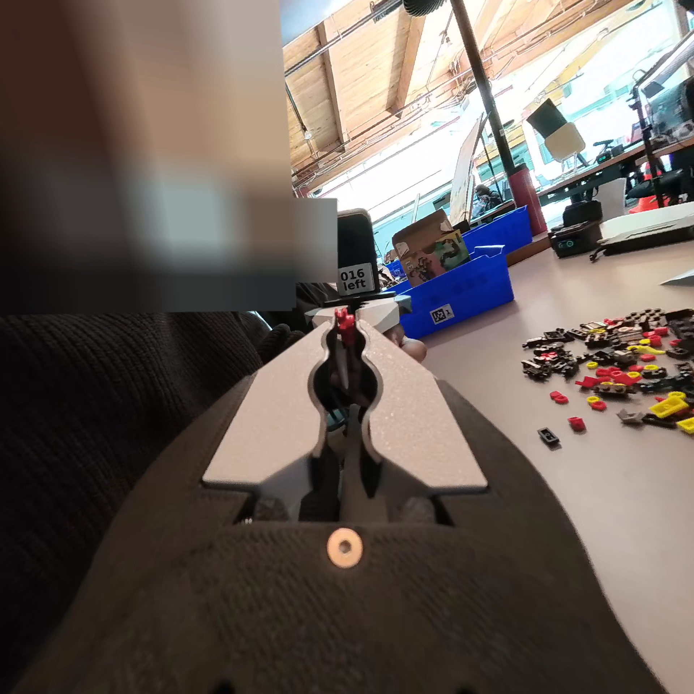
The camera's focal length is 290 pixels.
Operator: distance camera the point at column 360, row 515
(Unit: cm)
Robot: 24.3cm
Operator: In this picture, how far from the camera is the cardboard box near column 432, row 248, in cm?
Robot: 65.3cm
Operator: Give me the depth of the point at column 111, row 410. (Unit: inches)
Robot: 7.5in
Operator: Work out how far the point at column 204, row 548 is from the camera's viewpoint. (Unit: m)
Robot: 0.050m
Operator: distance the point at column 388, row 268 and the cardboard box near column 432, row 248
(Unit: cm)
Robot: 83.8cm
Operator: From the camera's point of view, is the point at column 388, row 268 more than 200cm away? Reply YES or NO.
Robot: NO
